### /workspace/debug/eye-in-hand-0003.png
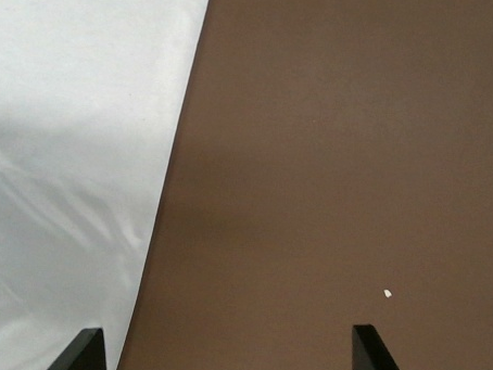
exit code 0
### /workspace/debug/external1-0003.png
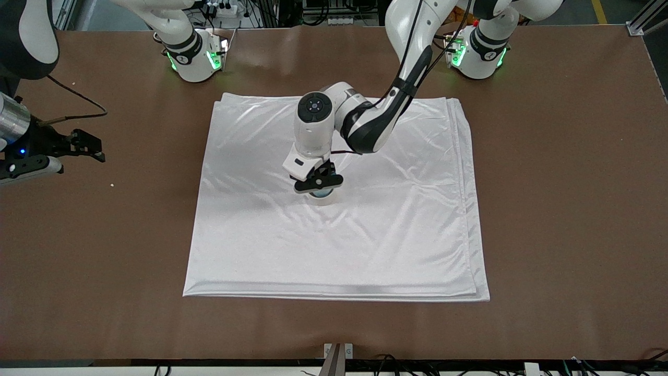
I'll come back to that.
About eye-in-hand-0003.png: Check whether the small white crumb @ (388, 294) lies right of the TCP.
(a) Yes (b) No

a

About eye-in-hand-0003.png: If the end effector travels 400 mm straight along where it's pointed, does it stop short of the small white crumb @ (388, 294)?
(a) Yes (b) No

b

